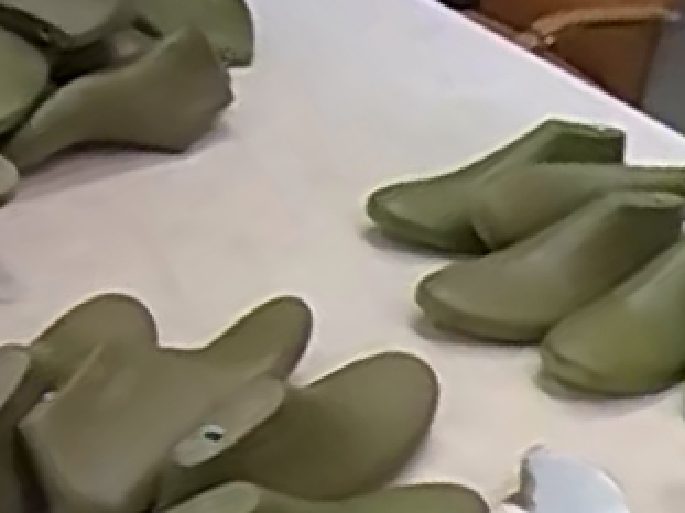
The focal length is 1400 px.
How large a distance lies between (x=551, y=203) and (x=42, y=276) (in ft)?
1.44

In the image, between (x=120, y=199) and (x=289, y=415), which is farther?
(x=120, y=199)

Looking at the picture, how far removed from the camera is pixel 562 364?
1108 mm

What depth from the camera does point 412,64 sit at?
1.60 meters

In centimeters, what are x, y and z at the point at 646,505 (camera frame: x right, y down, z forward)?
(21.4, 17.6, 99.0)

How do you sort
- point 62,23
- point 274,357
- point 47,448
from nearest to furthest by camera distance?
point 47,448 → point 274,357 → point 62,23

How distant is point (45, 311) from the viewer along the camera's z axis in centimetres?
104.6

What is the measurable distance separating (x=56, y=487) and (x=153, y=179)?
1.505ft

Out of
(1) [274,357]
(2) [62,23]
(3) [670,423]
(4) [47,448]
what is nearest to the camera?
(4) [47,448]

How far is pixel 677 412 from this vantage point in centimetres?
111.5

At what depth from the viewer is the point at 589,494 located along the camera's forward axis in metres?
0.93

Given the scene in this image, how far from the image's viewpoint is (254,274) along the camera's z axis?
1.11 metres

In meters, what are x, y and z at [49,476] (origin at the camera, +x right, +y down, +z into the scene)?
(-0.181, 0.136, 0.854)

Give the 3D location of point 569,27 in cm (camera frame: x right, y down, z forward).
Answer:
(34.5, -34.8, 218.4)

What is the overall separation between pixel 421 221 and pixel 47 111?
336 mm

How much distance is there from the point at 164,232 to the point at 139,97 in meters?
0.19

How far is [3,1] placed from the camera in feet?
3.84

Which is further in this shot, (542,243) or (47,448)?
(542,243)

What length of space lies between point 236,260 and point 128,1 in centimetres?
27.5

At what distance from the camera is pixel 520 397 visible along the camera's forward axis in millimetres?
1104

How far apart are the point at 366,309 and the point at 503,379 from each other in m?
0.12

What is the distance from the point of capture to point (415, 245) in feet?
4.07
